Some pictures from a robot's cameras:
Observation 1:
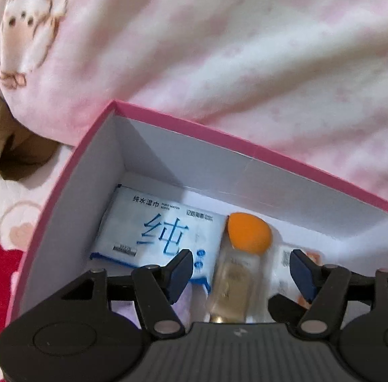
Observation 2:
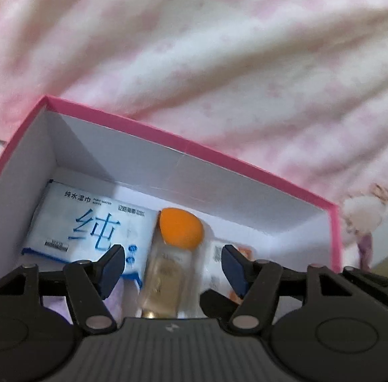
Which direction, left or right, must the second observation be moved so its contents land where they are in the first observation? Right.
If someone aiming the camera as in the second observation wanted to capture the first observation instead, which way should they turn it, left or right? Left.
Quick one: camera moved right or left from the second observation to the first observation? Left.
